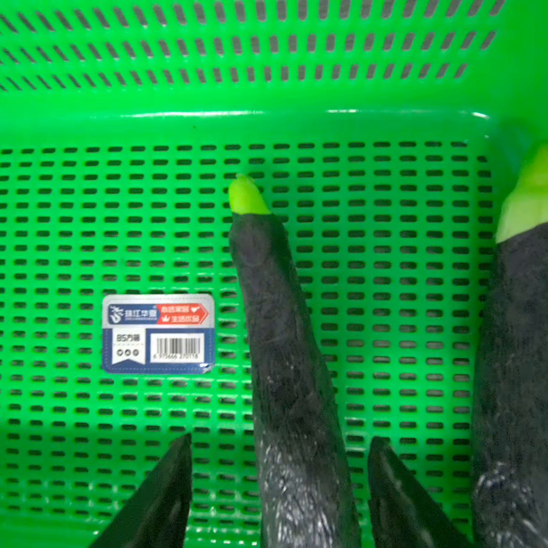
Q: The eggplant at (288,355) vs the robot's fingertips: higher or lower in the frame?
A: higher
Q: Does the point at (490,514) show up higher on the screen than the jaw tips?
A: no
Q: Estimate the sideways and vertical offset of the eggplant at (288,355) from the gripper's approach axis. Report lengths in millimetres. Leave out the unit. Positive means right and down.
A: (1, -21)
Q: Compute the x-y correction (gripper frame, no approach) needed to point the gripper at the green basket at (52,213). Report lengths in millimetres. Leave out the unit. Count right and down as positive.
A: (-117, -45)
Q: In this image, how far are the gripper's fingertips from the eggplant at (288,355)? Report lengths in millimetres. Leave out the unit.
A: 27
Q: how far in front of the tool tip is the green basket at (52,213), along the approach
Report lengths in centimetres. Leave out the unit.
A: 8.7
